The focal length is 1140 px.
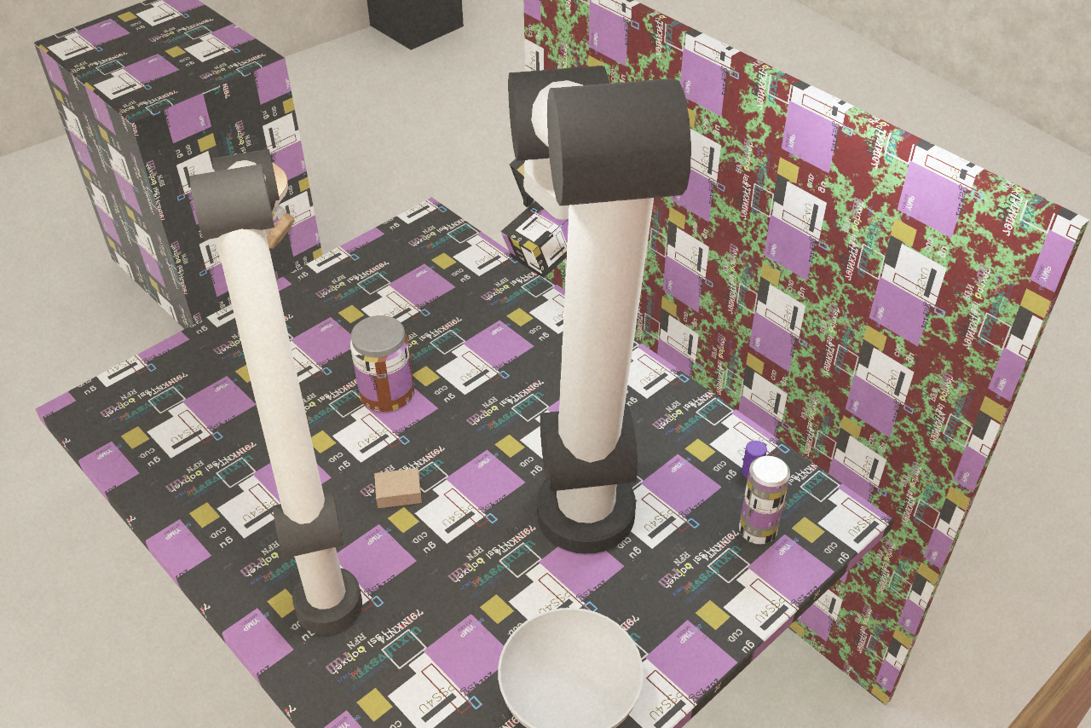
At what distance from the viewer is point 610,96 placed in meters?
1.001

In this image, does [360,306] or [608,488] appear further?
[360,306]

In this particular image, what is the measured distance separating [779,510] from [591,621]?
0.986 feet

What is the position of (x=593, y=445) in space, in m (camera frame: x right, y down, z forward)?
(0.060, 0.102, 1.423)

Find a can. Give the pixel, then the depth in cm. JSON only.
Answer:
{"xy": [764, 499], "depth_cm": 150.1}

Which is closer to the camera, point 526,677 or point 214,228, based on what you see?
point 214,228

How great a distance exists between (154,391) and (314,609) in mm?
531

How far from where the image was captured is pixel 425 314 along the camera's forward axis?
1.912 metres

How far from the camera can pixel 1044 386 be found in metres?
2.938

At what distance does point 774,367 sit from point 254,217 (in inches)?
44.91

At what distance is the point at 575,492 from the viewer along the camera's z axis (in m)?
1.518

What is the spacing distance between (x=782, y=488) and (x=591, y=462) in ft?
0.843

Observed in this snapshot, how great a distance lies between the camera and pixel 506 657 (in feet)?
4.590

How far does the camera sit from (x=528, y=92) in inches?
52.88

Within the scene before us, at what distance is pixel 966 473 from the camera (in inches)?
71.28

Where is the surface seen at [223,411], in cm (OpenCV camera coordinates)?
(-49.8, 7.3, 176.1)

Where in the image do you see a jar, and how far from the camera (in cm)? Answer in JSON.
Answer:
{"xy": [382, 363], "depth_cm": 167.6}

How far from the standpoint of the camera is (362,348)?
166.7 cm

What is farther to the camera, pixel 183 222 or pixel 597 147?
pixel 183 222
